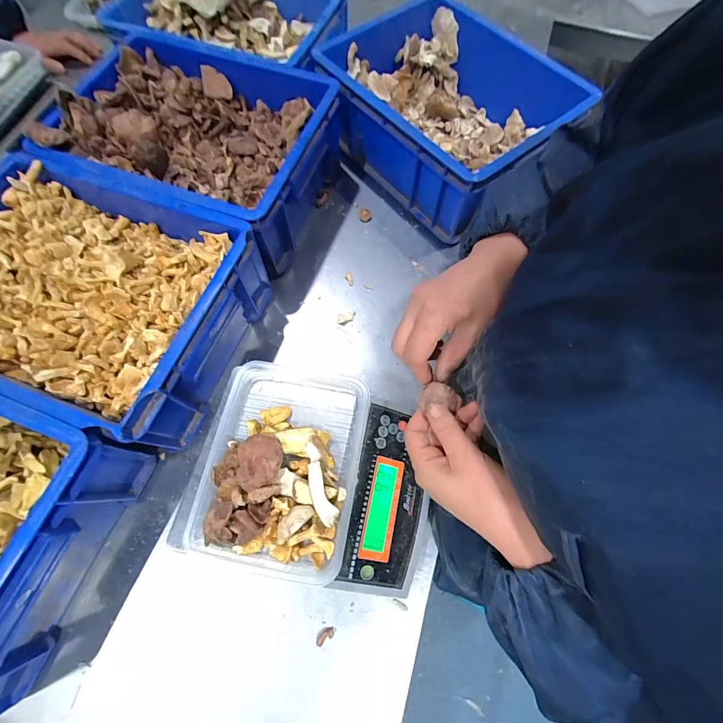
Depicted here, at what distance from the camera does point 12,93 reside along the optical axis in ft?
1.745

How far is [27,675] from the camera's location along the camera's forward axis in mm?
331

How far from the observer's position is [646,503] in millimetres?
141

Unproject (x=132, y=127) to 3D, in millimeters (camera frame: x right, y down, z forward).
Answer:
(-306, -313, 456)

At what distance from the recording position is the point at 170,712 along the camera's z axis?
0.334 metres

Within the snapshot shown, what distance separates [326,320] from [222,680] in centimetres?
41.7

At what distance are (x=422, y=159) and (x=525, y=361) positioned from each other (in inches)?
15.06

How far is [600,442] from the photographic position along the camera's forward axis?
0.156 meters

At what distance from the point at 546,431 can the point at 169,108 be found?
647mm

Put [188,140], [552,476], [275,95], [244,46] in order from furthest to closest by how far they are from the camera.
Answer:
[244,46] → [275,95] → [188,140] → [552,476]

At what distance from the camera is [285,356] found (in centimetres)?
46.3

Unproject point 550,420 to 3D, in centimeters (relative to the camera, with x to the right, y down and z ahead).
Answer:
(9.8, 3.0, 17.7)

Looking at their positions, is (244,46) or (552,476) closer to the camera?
(552,476)

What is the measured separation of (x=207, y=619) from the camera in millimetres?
363

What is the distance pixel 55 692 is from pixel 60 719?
23mm

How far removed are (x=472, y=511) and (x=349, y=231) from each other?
45.6 centimetres

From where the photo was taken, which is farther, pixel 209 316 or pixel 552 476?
pixel 209 316

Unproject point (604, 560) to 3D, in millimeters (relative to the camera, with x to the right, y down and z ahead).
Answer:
(108, 88, 151)

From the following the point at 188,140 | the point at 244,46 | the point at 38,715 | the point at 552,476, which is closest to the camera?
the point at 552,476

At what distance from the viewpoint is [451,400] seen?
11.30 inches

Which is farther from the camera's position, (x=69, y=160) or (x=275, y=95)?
(x=275, y=95)

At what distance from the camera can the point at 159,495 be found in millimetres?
407

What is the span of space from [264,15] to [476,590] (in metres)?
1.035
